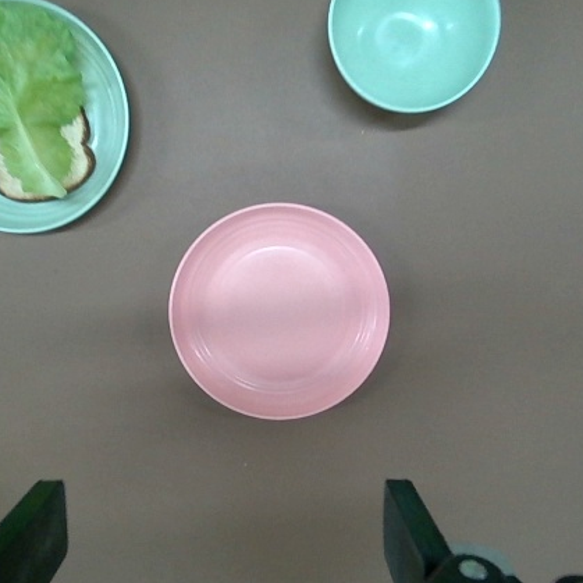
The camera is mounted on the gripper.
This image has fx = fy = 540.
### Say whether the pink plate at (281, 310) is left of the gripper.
Nope.

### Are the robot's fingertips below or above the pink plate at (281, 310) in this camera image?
Below.

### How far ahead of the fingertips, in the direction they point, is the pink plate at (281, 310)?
345 millimeters.

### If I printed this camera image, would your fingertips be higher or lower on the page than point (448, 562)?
Higher.

